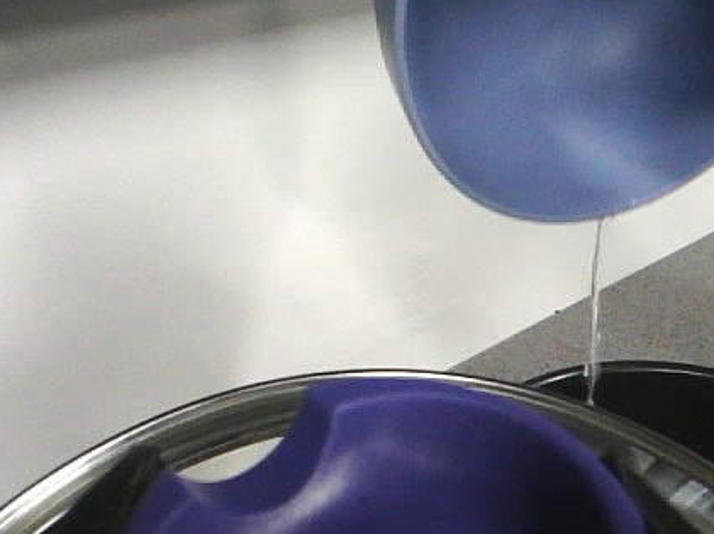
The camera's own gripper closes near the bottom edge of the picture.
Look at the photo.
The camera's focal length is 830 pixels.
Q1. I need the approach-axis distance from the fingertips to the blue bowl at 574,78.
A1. 20.0 cm

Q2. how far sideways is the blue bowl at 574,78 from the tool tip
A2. 7.2 cm to the right

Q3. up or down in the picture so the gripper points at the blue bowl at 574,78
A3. up

